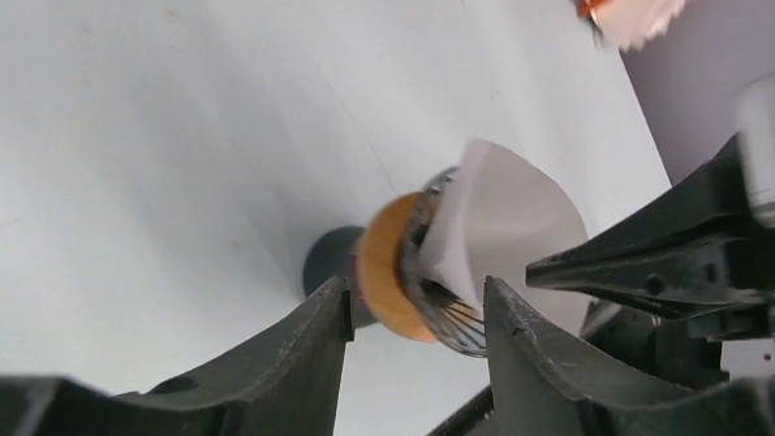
Prompt: the paper near 504,218 less than 0.3 meters from the end effector fingertips
(Y/N)
Response: Y

